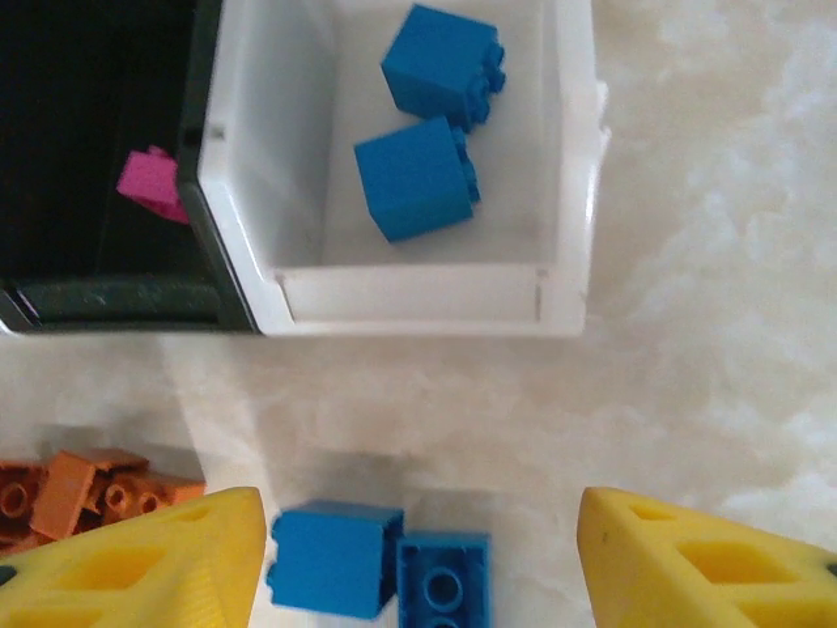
With image rows numbered from the top starting at zero, is the row number of the blue lego @ (440, 66) larger than that of the blue brick @ (442, 565)? Answer in JSON.
=> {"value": "no"}
Ranking the objects by how close they appear to the image's bottom edge, closest first, does the blue brick @ (442, 565) rank above the blue lego @ (440, 66)? Answer in JSON.
=> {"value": "yes"}
